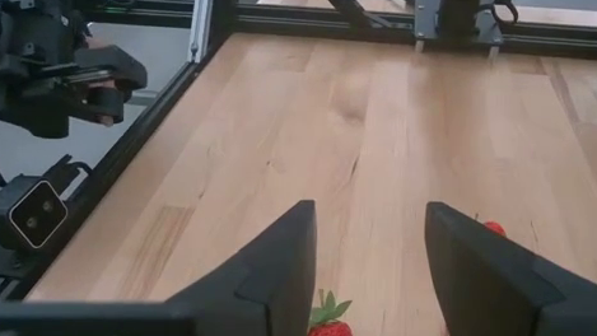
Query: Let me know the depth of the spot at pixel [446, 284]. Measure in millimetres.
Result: 89 millimetres
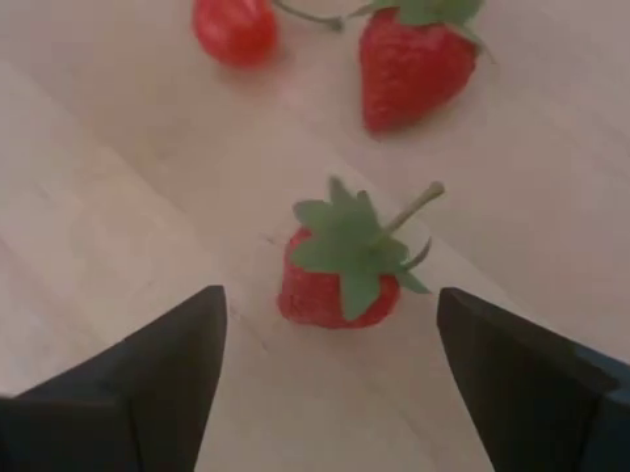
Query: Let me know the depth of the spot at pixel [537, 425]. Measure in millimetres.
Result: 75 millimetres
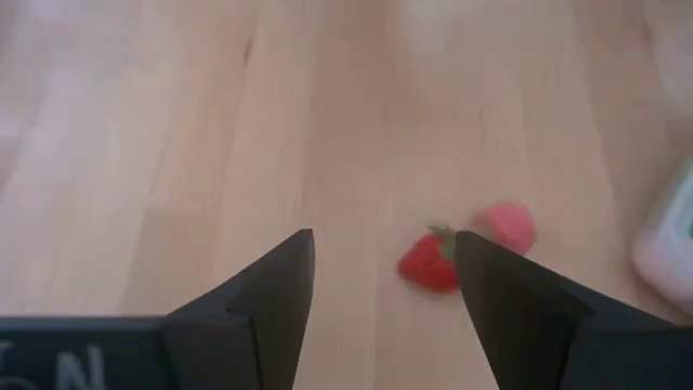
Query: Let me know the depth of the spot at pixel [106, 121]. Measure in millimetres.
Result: 240 millimetres
